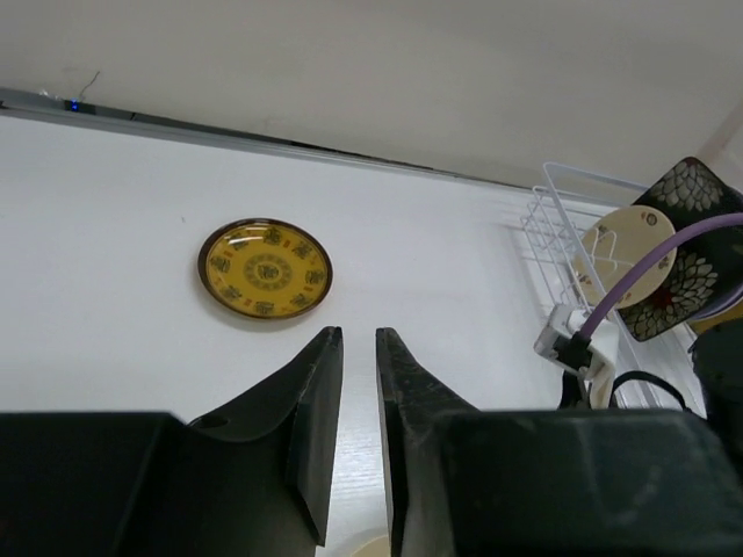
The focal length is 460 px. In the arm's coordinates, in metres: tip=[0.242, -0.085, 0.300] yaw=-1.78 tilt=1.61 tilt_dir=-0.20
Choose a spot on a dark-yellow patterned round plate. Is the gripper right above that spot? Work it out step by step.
Dark-yellow patterned round plate: pixel (264, 267)
Going straight down, the gripper lands at: (270, 536)
Gap right in the image ≈ -0.048 m
Gap up in the image ≈ 0.265 m
Image right, in the arm's axes = (cos(yaw), sin(yaw)) = (cos(-1.78), sin(-1.78)) = (-0.208, -0.978)
Image up, in the arm's axes = (-sin(yaw), cos(yaw)) = (0.978, -0.208)
Move = gap right * image right + gap up * image up = -0.048 * (-0.208, -0.978) + 0.265 * (0.978, -0.208) = (0.269, -0.008) m
Goal = tip + move = (0.242, -0.085) + (0.269, -0.008) = (0.511, -0.093) m
Distance to move = sqrt(0.269^2 + (-0.008)^2) = 0.269 m
Lined up (within 0.02 m)? 0.269 >= 0.02, so no
